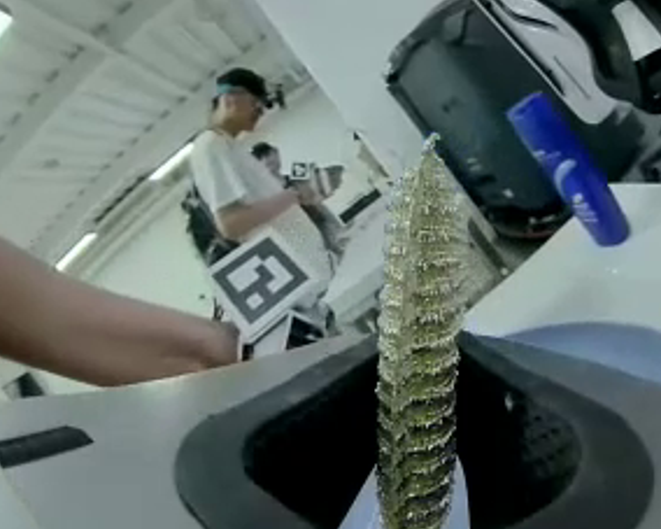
Prompt: The spot at (415, 315) — depth?
Response: 3.4 inches

Prompt: How far apart are the spot at (415, 315) and the point at (545, 376) in real space, point to point?
Response: 1.4 inches

Prompt: Of the two, the point at (264, 318) and the point at (585, 113), which one is farther back?
Response: the point at (585, 113)

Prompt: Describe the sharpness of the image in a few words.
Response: Soft and somewhat blurry.

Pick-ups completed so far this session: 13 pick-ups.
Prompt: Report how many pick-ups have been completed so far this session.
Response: So far, 13 pick-ups have been completed this session.

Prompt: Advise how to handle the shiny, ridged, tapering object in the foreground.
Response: Grip it gently around its wider part, so that its ridges and narrow tip aren't crushed.

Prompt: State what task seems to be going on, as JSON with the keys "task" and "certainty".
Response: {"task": "handling a glittery, ridged object with a gripper", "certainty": "medium"}

